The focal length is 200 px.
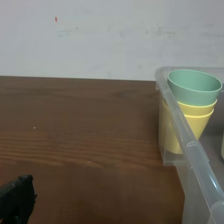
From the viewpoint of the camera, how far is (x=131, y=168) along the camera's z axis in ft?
1.040

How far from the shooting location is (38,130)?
0.404 m

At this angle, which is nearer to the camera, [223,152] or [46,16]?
[223,152]

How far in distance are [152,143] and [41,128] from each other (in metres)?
0.218

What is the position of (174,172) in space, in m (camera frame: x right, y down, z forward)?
(0.098, 0.095, 0.308)

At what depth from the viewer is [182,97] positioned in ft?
0.847

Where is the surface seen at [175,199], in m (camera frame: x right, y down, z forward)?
(0.086, 0.119, 0.267)

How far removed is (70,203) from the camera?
0.269 meters

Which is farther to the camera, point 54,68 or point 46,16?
point 54,68

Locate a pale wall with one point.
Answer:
(81, 31)

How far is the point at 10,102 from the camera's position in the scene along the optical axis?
1.641 ft

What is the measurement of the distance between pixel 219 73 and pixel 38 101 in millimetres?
400

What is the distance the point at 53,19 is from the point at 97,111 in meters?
0.289

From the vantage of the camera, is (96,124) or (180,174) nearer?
(180,174)

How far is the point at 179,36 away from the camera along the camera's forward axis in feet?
1.744

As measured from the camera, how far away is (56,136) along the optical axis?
390mm

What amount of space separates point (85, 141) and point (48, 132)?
0.079 meters

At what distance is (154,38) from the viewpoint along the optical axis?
0.541 meters
